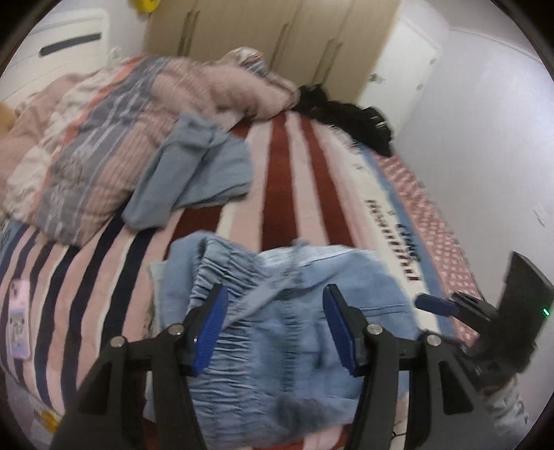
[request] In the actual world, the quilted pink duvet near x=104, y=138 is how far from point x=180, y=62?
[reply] around 29.5 centimeters
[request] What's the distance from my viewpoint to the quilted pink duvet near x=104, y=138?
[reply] around 26.9 centimeters
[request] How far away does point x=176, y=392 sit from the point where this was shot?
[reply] around 4.3 centimeters
